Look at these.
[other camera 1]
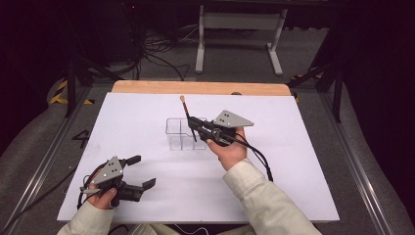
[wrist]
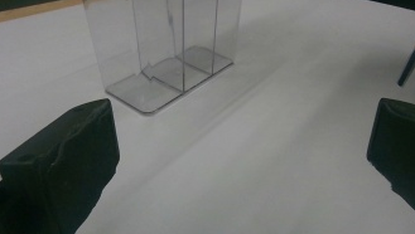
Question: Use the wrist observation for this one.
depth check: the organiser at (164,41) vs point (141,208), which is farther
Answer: the organiser at (164,41)

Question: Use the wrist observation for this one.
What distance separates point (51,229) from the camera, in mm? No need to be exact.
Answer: 60 mm

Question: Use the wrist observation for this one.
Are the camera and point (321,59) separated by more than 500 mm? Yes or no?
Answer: no

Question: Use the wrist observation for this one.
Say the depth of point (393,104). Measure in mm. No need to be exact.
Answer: 73 mm

